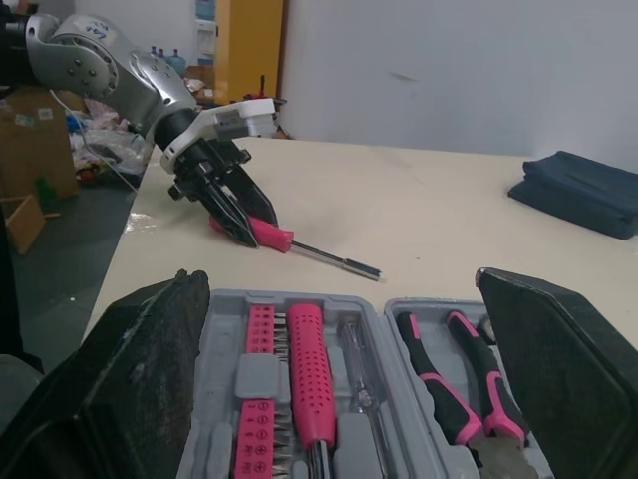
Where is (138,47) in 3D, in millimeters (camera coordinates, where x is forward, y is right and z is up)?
(337, -157, 168)

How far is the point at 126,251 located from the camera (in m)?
0.31

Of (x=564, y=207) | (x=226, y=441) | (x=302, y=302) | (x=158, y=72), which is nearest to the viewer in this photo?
(x=226, y=441)

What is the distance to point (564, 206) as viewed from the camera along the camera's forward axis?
0.57 m

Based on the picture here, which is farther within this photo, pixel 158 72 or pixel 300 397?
pixel 158 72

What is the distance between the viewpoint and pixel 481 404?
0.699 ft

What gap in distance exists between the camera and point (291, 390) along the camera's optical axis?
0.21m

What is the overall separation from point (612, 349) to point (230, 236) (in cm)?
31.9

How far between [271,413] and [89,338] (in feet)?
0.47

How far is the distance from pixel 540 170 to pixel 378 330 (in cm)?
47.9

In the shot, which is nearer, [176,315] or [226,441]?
[176,315]

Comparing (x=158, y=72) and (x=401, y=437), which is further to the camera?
(x=158, y=72)

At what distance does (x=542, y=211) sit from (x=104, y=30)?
587 millimetres

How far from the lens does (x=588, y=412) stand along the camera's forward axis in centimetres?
6.2

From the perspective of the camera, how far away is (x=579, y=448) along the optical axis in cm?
6.4

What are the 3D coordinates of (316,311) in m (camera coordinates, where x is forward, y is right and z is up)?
(0.258, -0.003, -0.045)

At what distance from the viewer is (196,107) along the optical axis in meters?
0.37

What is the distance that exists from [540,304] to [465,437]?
0.14 m

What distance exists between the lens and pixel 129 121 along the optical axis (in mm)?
350

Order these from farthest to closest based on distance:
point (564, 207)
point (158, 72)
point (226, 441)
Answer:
1. point (564, 207)
2. point (158, 72)
3. point (226, 441)

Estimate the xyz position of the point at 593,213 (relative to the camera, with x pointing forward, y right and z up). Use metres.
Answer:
(0.550, 0.381, 0.042)

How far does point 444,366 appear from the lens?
0.24 metres

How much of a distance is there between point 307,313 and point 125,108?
0.804 ft
